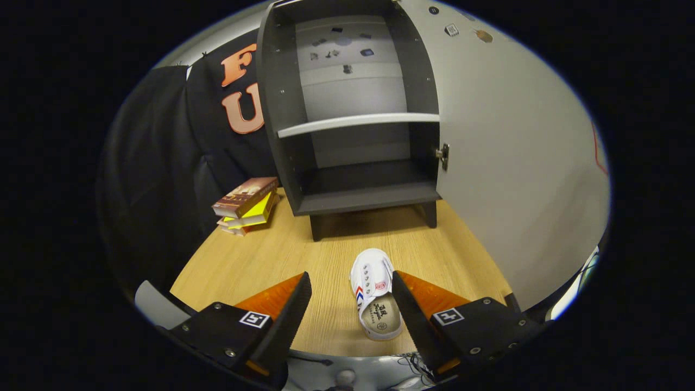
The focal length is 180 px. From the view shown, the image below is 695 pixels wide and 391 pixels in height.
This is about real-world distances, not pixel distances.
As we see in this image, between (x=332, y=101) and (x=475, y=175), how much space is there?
19.44 inches

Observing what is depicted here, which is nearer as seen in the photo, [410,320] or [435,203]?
[410,320]

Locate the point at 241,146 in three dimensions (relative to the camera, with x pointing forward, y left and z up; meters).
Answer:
(0.768, 0.591, 0.344)

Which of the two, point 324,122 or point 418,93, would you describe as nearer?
point 324,122

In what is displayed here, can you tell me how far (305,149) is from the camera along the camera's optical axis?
486 mm

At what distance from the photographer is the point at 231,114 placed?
0.652m

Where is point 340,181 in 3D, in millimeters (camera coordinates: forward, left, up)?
(501, 33, 69)

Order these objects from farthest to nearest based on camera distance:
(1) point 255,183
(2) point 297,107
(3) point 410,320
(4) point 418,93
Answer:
1. (1) point 255,183
2. (2) point 297,107
3. (4) point 418,93
4. (3) point 410,320

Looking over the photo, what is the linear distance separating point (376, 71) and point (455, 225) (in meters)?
0.605

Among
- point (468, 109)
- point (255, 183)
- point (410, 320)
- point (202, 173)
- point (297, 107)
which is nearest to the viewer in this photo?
point (410, 320)

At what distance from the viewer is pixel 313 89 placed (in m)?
0.458

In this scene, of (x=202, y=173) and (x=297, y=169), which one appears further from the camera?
(x=202, y=173)

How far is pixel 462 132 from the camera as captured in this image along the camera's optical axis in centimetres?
22.7

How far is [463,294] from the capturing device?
0.261m

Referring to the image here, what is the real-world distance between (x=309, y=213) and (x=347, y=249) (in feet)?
0.454

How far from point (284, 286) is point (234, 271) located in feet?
1.307

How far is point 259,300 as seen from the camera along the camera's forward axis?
0.091 m

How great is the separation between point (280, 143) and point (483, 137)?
35.2cm

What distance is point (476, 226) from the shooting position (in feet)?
0.774

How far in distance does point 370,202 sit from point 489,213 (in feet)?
0.800

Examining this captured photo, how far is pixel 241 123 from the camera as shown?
0.687 meters

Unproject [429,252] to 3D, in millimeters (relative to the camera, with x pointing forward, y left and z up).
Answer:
(377, -181, -135)

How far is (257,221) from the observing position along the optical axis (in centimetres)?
49.9
